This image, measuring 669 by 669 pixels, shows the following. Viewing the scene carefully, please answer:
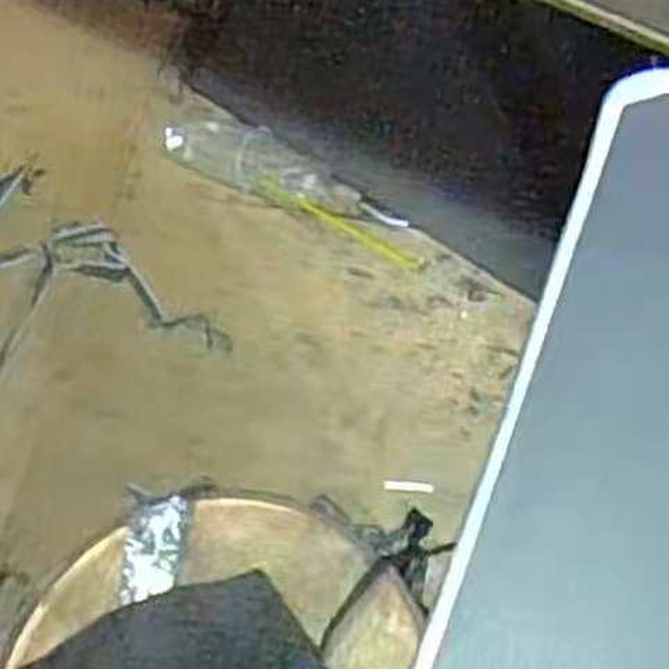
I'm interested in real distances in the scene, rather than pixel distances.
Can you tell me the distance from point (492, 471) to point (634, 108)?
0.195m

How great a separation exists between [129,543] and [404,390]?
0.505 meters

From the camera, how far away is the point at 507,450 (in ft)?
1.457

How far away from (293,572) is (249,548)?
1.66 inches

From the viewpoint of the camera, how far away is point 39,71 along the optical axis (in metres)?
1.575

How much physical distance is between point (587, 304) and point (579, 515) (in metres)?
0.096

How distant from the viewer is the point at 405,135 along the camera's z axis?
1.452 meters

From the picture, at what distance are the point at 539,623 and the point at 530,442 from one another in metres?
0.075

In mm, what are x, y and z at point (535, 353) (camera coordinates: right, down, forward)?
(89, 8, 462)

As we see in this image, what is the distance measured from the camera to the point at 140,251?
4.757 ft

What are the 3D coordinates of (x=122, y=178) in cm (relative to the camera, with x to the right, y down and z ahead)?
(-28.2, -21.2, 149.9)

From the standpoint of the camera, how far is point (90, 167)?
1507 mm

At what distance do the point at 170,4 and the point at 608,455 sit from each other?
1.320m

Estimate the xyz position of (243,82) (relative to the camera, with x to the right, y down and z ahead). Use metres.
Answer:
(-0.123, -0.353, 1.524)

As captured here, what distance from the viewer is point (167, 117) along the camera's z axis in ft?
5.000

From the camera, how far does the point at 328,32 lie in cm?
150.0

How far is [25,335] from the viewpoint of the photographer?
55.88 inches
